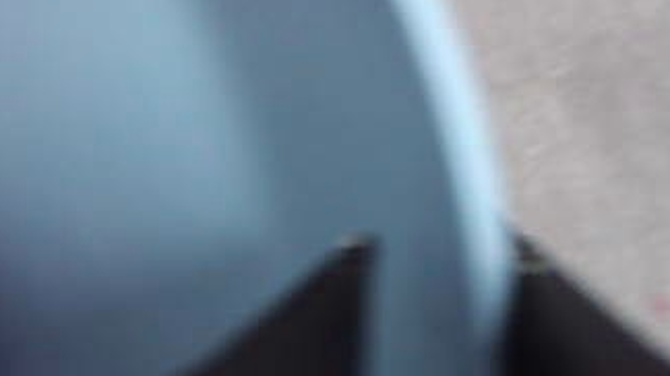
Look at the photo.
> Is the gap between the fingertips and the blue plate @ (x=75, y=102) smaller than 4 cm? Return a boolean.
false
